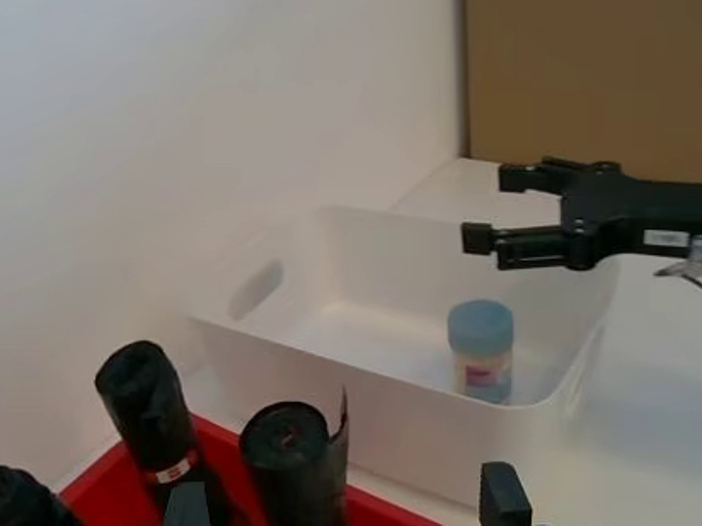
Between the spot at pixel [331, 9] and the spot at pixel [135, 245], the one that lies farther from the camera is the spot at pixel [331, 9].
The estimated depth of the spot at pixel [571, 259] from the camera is 38.2 centimeters.
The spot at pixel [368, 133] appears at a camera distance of 79.4 centimeters.
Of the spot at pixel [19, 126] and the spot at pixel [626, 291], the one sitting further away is the spot at pixel [626, 291].
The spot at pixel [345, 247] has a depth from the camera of 64.8 centimeters.
